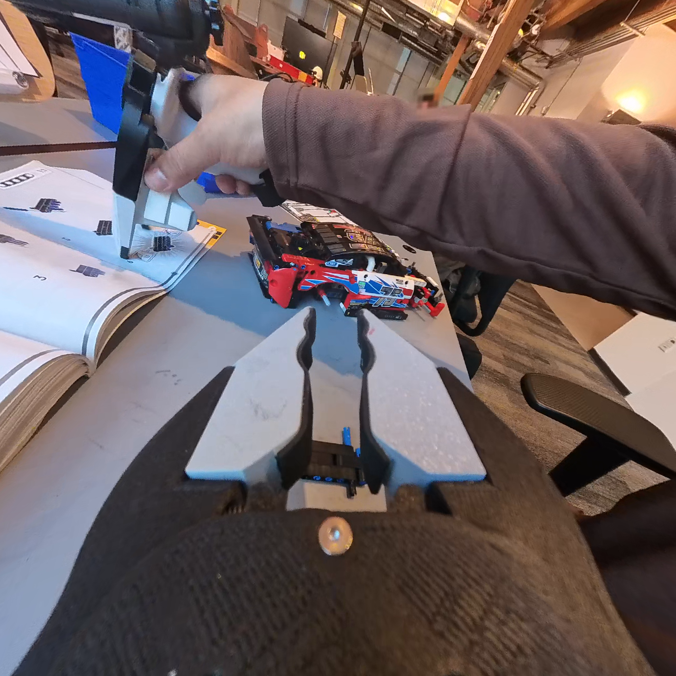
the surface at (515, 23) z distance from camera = 2.670 meters
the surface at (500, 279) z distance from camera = 1.069 meters
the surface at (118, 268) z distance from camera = 0.221 meters
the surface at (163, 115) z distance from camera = 0.204 meters
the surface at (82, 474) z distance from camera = 0.141 meters
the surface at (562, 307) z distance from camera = 3.419 meters
